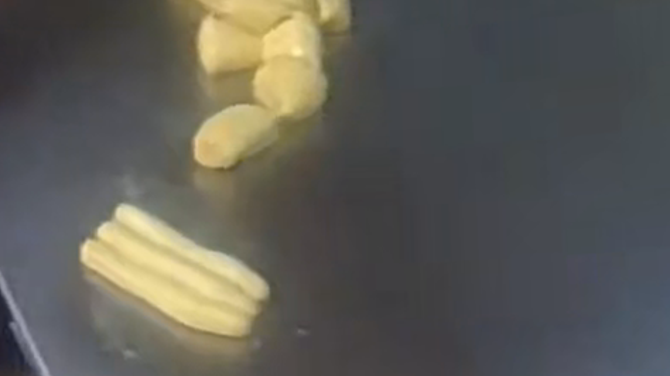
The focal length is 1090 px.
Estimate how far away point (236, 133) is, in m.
0.691
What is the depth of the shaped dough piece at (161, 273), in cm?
64.4
